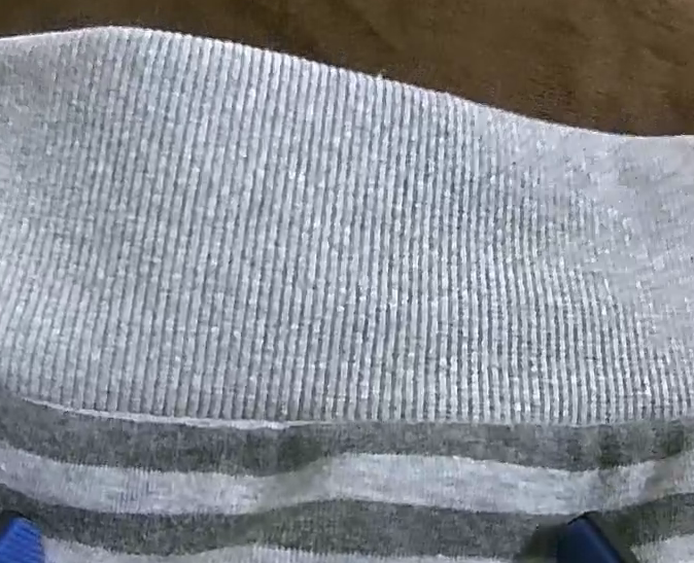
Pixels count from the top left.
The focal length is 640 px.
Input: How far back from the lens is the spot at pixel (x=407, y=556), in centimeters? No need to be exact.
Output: 10 centimeters
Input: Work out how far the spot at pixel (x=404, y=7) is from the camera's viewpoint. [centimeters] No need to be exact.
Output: 23 centimeters
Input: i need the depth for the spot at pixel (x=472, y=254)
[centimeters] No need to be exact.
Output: 12 centimeters
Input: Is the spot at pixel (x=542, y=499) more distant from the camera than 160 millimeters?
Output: no
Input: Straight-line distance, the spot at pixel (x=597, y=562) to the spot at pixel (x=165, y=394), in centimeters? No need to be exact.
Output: 8 centimeters
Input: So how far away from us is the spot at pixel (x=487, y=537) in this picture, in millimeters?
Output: 99 millimeters
